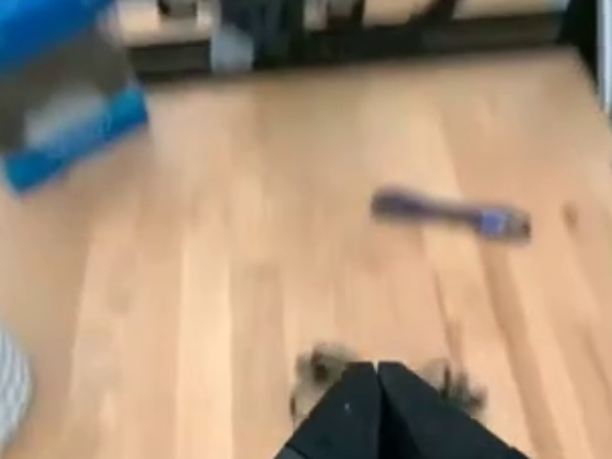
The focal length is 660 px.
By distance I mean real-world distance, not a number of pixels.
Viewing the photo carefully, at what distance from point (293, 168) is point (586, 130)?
1.066 feet

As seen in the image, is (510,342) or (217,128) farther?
(217,128)

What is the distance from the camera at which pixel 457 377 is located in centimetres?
54.0

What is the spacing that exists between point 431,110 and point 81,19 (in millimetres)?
380

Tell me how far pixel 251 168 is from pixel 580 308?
36.0 centimetres

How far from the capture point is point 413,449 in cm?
7.6

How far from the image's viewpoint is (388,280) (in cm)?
61.0

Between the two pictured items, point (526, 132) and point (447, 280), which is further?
point (526, 132)

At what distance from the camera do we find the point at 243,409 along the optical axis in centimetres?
53.5

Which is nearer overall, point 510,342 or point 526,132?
point 510,342

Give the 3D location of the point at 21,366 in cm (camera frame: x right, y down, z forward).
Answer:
(-23.0, 11.1, 52.3)

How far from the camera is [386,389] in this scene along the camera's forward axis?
92 mm

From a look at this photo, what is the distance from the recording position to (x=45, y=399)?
0.549 meters

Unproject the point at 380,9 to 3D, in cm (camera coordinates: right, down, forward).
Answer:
(9.8, -28.6, 88.0)

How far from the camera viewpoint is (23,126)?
67.4 cm

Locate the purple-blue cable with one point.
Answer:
(451, 219)

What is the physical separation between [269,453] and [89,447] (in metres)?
0.147

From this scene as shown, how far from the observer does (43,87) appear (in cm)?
66.5
